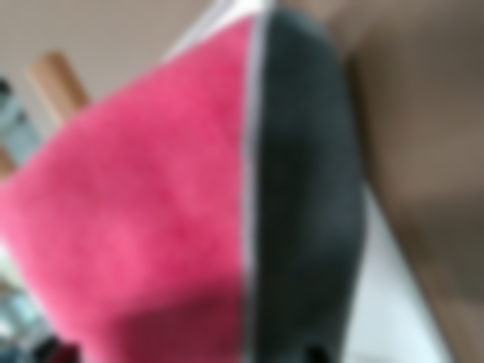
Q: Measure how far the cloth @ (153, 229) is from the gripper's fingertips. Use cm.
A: 6 cm
